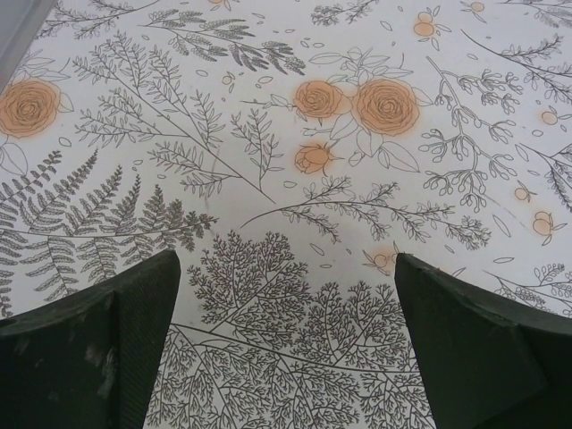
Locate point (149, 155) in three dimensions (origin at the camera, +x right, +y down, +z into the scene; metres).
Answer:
(-0.077, -0.034, 0.201)

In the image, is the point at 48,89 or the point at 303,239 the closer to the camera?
the point at 303,239

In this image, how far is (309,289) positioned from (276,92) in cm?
11.9

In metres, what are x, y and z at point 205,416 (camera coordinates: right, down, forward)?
(-0.036, 0.094, 0.162)

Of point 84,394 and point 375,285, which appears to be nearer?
point 84,394

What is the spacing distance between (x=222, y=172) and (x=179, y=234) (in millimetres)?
42

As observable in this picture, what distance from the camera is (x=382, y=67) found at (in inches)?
8.59

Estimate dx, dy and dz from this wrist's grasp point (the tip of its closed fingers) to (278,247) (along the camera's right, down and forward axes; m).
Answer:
(-0.003, -0.002, 0.036)

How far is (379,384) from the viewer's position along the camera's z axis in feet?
0.54

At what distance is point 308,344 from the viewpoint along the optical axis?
171 millimetres

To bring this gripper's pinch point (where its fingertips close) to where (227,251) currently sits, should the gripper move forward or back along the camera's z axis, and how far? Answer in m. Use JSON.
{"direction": "forward", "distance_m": 0.035}

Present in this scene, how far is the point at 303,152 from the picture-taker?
7.92 inches

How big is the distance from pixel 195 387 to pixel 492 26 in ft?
0.92

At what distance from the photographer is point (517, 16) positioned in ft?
0.75

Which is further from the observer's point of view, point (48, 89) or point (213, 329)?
point (48, 89)

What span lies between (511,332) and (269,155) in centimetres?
15.3

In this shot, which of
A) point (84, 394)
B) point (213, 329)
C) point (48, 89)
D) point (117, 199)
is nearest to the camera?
point (84, 394)

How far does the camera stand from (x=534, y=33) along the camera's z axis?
0.23 m

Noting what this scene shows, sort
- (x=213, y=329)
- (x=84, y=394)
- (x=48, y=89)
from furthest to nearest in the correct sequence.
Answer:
(x=48, y=89), (x=213, y=329), (x=84, y=394)

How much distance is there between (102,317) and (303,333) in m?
0.11

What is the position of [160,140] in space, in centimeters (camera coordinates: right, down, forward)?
(-7.1, -4.4, 20.4)

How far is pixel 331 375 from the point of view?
166mm

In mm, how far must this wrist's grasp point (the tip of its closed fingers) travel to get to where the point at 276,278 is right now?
34

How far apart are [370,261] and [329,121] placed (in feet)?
0.28

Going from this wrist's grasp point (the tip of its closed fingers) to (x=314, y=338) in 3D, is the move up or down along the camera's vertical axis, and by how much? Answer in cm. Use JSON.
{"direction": "down", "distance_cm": 4.2}

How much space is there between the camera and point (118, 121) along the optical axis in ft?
0.68

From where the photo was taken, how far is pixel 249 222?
0.19 m
